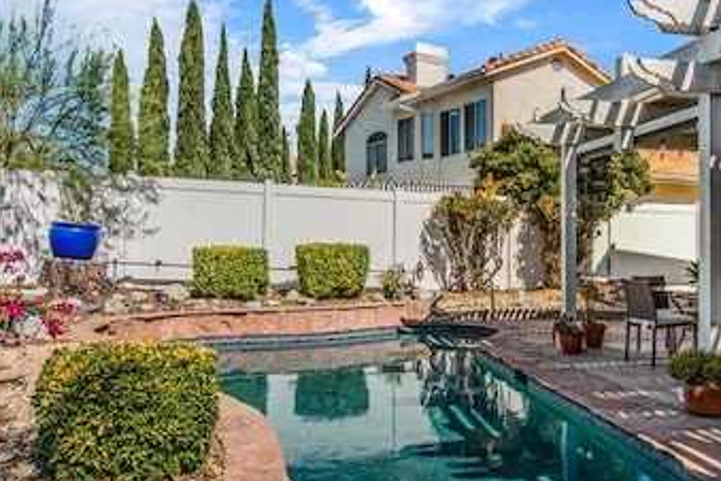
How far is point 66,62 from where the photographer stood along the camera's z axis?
13.8m

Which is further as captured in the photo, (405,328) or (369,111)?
(369,111)

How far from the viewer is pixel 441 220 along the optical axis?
14.7 m

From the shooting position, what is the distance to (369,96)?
23.3 metres

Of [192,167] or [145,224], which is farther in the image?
[192,167]

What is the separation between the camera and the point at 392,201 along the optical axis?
14.7m

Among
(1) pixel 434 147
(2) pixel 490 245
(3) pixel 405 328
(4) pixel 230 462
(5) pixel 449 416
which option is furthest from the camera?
(1) pixel 434 147

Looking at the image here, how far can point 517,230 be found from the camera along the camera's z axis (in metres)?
15.3

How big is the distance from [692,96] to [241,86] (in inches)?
773

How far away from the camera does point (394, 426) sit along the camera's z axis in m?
6.71

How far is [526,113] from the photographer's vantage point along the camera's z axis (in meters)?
17.5

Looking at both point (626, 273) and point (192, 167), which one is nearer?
point (626, 273)

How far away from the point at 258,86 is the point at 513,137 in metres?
12.4

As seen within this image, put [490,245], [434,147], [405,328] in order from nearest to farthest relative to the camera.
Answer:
[405,328]
[490,245]
[434,147]

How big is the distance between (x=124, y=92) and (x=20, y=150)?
2.63 m

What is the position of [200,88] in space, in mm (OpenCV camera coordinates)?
(-5015, -4893, 23737)

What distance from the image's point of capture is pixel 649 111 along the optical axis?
912 cm

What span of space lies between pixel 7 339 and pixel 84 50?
7154mm

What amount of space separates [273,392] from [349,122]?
17.4 meters

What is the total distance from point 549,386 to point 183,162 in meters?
18.5

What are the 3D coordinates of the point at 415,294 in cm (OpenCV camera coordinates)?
(115, 109, 1438)

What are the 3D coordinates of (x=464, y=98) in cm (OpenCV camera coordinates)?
(276, -370, 1844)

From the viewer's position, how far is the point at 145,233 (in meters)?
13.6
